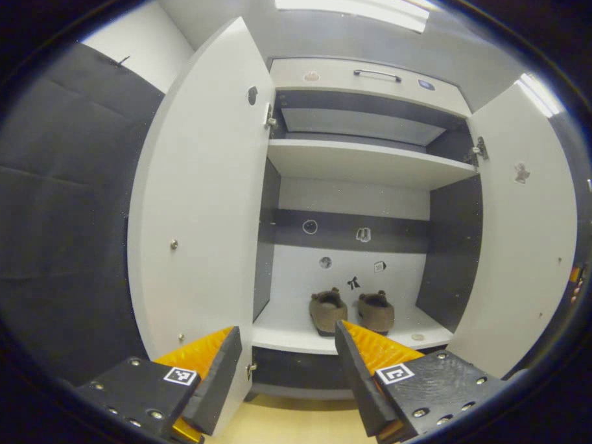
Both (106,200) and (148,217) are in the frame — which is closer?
(148,217)

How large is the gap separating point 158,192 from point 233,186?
137 millimetres

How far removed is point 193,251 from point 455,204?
0.60 m

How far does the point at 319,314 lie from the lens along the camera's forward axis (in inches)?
17.89

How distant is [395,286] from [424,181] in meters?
0.37

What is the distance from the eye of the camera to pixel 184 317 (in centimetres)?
15.6

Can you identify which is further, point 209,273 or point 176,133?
point 209,273

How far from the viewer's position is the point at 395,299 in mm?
574

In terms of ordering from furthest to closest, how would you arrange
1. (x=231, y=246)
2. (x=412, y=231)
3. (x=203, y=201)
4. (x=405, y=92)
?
(x=412, y=231)
(x=405, y=92)
(x=231, y=246)
(x=203, y=201)

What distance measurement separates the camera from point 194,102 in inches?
5.59

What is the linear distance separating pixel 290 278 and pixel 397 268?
1.122ft

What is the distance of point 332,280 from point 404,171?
40.3 cm

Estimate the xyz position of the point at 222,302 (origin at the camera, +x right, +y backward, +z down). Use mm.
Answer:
(-95, -243, 122)

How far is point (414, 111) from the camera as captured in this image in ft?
1.27

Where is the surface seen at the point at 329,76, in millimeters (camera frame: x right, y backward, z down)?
(88, -370, -389)

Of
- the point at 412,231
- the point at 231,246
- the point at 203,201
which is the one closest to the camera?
the point at 203,201

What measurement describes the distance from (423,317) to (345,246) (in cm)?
36.9

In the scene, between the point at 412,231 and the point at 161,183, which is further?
the point at 412,231

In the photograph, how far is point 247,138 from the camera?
0.28 m

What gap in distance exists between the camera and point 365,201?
0.61 m

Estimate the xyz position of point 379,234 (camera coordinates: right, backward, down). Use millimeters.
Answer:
(257, -599, 43)

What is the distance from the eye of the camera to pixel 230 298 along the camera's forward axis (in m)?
0.27

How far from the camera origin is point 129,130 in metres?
0.70
